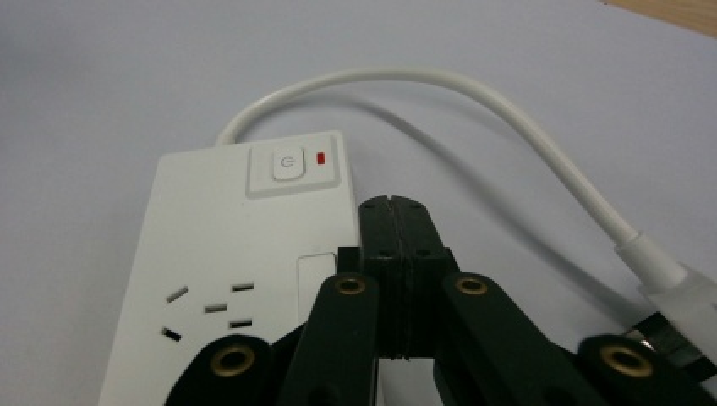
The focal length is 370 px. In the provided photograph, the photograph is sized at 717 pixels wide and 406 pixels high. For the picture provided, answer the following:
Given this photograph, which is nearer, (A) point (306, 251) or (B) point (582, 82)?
(A) point (306, 251)

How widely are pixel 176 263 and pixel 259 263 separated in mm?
31

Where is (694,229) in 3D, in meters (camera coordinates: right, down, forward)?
(0.140, 0.011, 0.151)

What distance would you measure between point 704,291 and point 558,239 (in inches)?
2.10

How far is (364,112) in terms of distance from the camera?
205 millimetres

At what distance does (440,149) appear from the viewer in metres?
0.186

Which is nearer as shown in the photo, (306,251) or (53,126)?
(306,251)

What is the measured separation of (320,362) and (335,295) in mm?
17

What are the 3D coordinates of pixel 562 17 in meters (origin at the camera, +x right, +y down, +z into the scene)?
(0.135, -0.122, 0.241)

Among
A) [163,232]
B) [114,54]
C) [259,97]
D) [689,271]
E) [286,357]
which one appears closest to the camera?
[286,357]

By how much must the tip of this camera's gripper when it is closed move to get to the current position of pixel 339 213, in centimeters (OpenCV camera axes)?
(-1.6, -0.2, 2.7)

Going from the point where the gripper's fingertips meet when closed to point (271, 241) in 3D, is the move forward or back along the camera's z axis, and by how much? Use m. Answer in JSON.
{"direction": "forward", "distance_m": 0.023}

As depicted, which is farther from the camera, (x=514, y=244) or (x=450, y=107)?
(x=450, y=107)

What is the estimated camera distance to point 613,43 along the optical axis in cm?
22.3

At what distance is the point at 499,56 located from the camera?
0.732 ft

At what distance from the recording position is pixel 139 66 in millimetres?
248

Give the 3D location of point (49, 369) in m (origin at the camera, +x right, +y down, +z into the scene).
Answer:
(-0.118, 0.064, 0.140)

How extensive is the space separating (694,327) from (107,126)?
0.280 metres

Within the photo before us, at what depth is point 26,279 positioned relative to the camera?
163mm

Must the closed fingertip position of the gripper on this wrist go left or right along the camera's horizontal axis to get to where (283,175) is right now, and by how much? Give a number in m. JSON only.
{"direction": "left", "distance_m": 0.039}

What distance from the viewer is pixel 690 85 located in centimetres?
19.7

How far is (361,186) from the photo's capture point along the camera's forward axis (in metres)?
0.177

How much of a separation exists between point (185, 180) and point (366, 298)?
0.120m

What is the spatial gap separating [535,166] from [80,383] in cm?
21.0

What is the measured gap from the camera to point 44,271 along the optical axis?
16.4 centimetres

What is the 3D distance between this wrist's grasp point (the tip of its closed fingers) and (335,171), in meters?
0.045

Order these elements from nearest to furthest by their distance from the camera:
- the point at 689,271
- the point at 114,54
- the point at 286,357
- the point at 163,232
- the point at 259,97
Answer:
the point at 286,357, the point at 689,271, the point at 163,232, the point at 259,97, the point at 114,54
